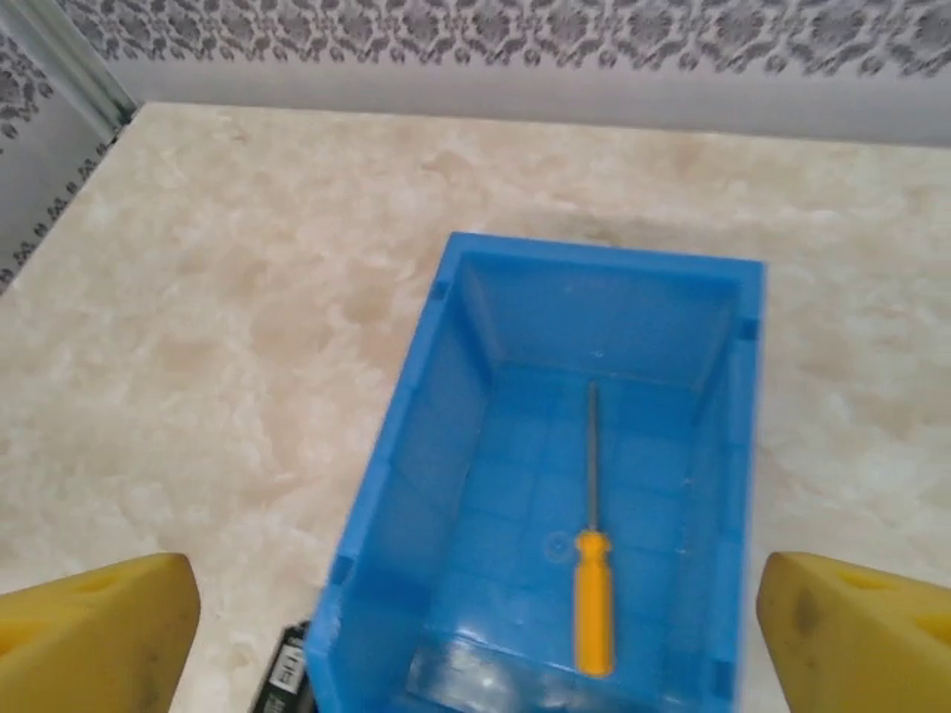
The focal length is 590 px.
In this picture, the screwdriver near (592, 575) is left of the gripper or right? Answer: right
Along the tool's pointing axis, how far past the tip is the screwdriver near (592, 575)? Answer: 15.4 centimetres
